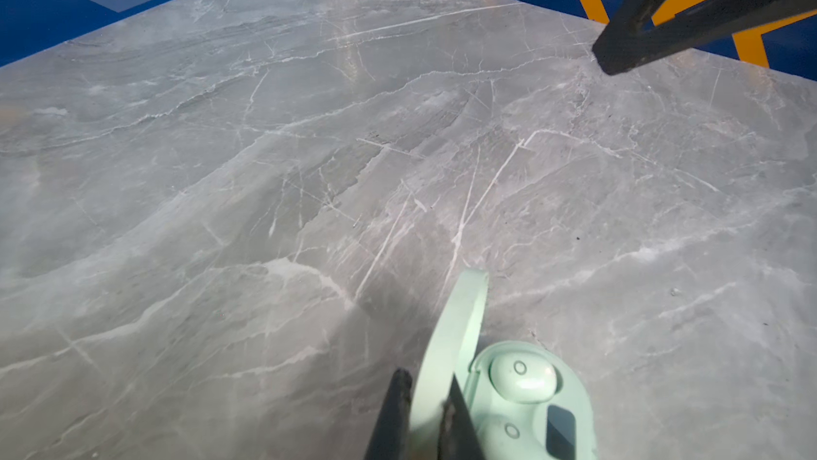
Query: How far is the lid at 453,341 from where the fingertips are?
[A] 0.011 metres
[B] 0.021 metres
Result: B
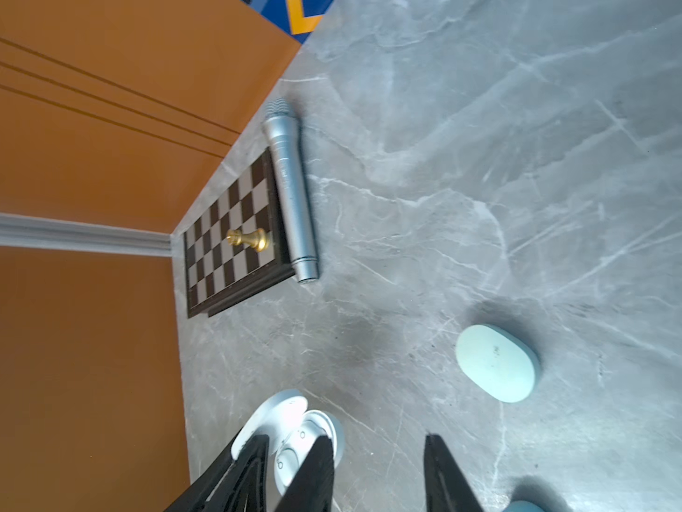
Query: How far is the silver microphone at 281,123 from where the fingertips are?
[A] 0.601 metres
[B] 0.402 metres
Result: B
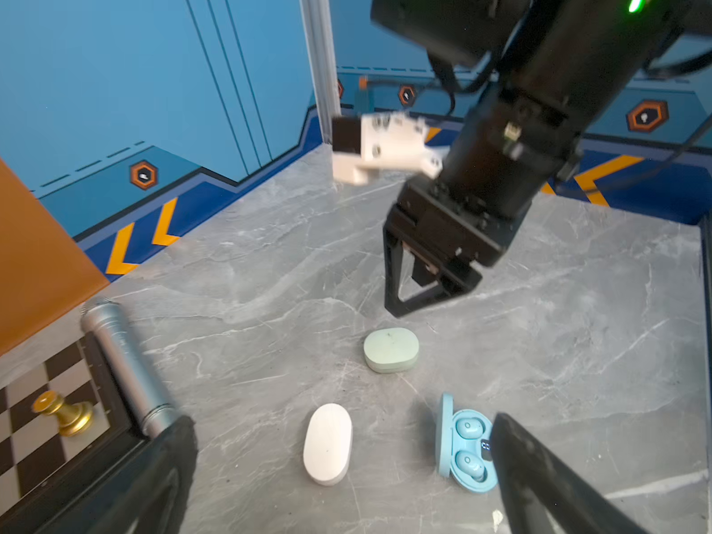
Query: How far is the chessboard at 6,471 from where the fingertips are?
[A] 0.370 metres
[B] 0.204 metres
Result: A
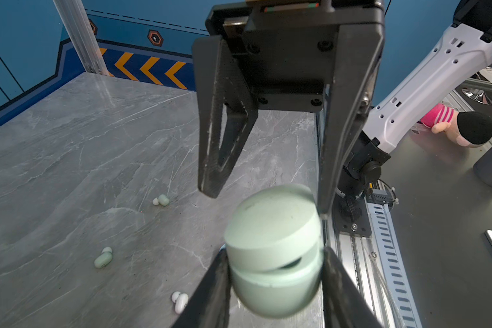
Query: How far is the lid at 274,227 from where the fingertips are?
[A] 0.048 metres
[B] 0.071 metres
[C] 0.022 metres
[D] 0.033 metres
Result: C
